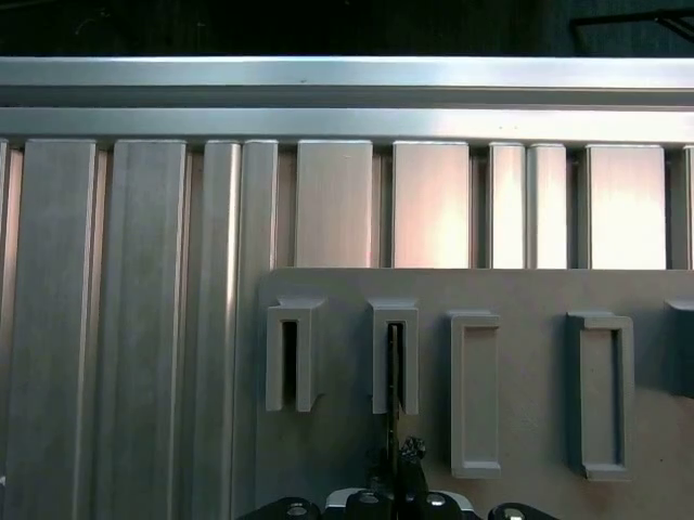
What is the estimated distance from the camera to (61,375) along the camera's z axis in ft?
0.577

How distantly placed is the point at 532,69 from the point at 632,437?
14.8cm

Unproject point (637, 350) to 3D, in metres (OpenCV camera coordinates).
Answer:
(0.115, 0.033, 0.168)

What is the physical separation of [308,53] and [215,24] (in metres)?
0.219

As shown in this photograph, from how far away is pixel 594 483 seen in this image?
167 millimetres

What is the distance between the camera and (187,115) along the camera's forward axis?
178 mm

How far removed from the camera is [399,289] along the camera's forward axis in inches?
6.66

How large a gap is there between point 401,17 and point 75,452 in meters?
1.037

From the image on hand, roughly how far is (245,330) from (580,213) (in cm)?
14.7

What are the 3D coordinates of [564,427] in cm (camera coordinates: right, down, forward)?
(8.6, 6.3, 16.6)

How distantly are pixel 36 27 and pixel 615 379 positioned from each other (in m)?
1.264

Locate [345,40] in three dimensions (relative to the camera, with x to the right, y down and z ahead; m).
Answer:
(0.000, -0.503, 0.954)

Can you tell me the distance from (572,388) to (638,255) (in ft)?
0.204

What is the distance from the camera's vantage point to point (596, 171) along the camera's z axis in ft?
0.577

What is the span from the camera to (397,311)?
0.497 feet

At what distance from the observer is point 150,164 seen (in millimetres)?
178

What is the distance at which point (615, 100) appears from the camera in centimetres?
17.7

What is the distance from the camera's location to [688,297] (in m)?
0.169
